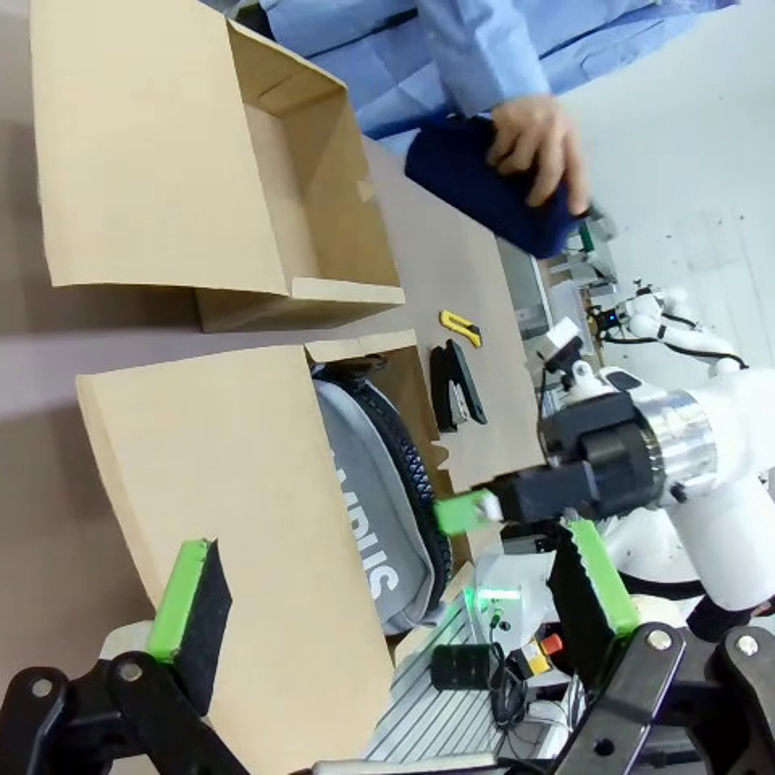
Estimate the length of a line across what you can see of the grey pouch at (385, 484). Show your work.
True size ≈ 19.7 cm
Endpoints: (353, 375), (426, 622)
Apparent size = √((426 − 353)² + (622 − 375)²) = 258 px
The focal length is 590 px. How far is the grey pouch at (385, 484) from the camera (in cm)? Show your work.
Distance = focal length × true size / apparent size = 590 × 19.7 / 258 = 45.1 cm
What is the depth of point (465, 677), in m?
0.87
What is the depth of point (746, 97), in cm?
242.6
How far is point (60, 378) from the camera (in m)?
0.32
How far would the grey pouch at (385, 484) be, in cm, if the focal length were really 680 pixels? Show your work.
Distance = focal length × true size / apparent size = 680 × 19.7 / 258 = 51.9 cm
